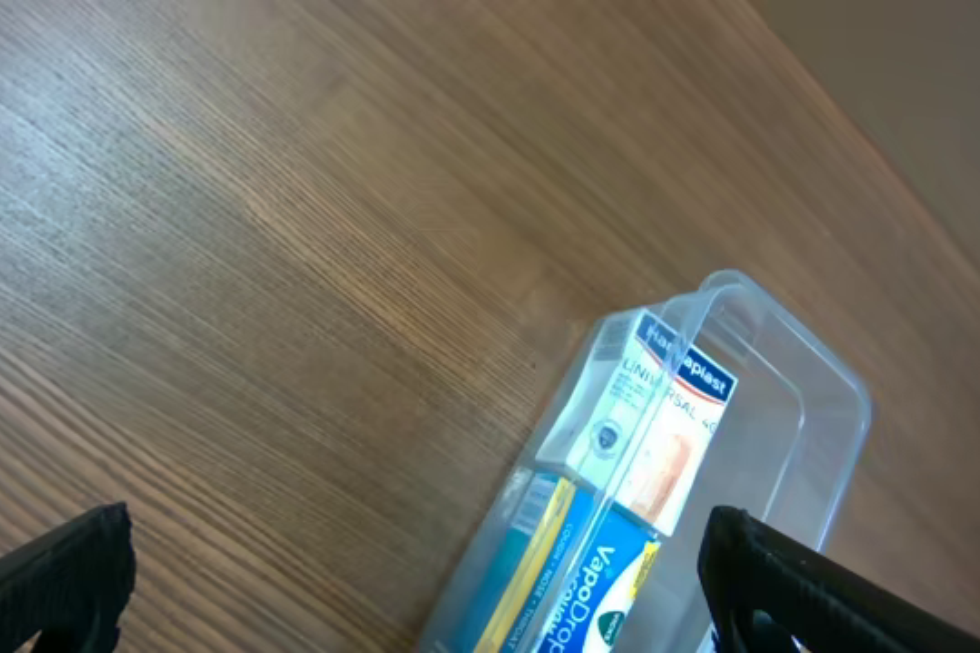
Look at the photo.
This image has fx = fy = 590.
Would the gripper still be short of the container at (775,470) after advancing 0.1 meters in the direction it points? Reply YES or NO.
YES
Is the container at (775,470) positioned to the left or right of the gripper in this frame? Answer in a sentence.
For alignment with the container at (775,470), the direction of travel is right.
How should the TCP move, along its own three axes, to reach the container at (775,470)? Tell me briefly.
Move 0.217 meters right, 0.163 meters down and 0.212 meters forward.
